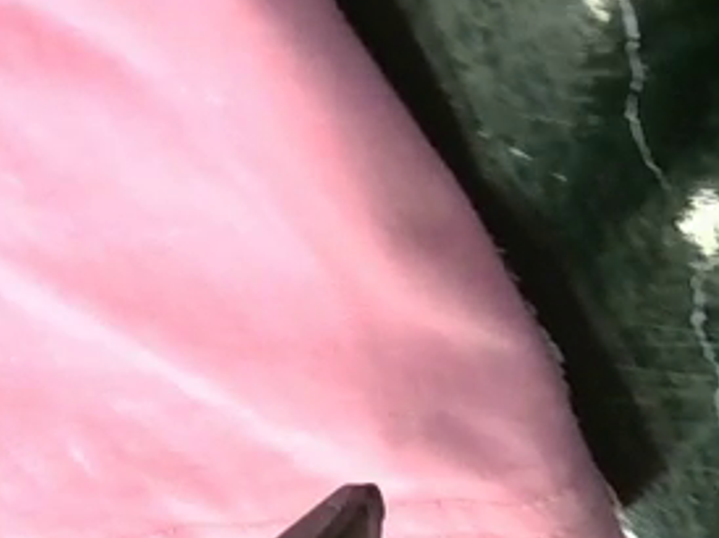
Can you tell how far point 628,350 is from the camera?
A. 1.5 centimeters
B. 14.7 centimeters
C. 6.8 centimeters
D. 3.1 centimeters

B. 14.7 centimeters

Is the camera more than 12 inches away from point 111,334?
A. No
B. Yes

A. No

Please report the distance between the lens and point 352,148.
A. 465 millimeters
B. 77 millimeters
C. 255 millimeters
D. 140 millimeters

D. 140 millimeters

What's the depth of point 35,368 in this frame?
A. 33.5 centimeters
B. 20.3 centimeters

B. 20.3 centimeters

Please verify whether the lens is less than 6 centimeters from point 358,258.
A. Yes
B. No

B. No

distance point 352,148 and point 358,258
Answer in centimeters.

1.7 centimeters

